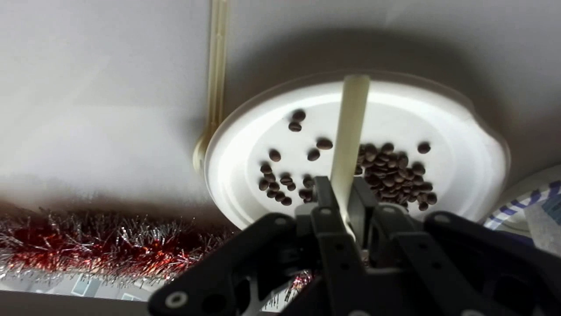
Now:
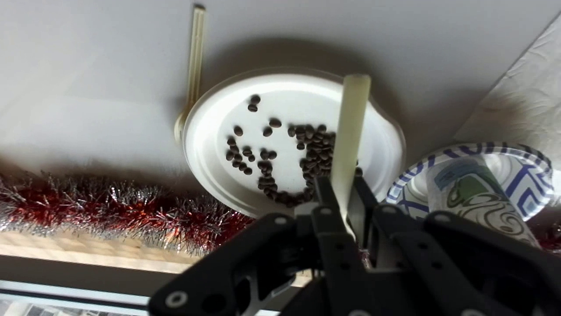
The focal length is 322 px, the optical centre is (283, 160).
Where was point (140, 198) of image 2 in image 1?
[156, 237]
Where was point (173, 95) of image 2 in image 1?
[189, 115]
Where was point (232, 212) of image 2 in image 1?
hidden
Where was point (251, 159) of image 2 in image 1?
[291, 187]
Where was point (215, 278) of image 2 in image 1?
on the gripper
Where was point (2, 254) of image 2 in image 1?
[12, 293]
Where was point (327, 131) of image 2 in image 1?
[394, 150]
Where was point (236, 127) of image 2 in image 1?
[272, 151]
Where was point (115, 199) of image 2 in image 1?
[126, 241]
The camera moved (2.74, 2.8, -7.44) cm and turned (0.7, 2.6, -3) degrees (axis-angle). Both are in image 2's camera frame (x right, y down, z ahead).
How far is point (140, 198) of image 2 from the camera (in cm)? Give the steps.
In image 1: (156, 237)
Lens distortion: small
Corrected for the turn = (156, 237) rotated by (-0.7, -2.6, 3) degrees = (134, 235)
Parallax in y = 235 - 198 = 37 px
Pixels from centre = 235 - 160 = 75 px
Depth = (focal length × move down - pixels from centre × move ahead) / parallax = (322 × 2.8 - 75 × (-7.44)) / 37 = (901.6 - (-558)) / 37 = 1459.6 / 37 = 39.4 cm
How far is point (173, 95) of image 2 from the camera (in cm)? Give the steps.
In image 1: (189, 115)
Lens distortion: small
Corrected for the turn = (189, 115) rotated by (-0.7, -2.6, 3) degrees = (176, 113)
Parallax in y = 113 - 95 = 18 px
Pixels from centre = 113 - 160 = -47 px
Depth = (focal length × move down - pixels from centre × move ahead) / parallax = (322 × 2.8 - (-47) × (-7.44)) / 18 = (901.6 - 349.68) / 18 = 551.92 / 18 = 30.7 cm
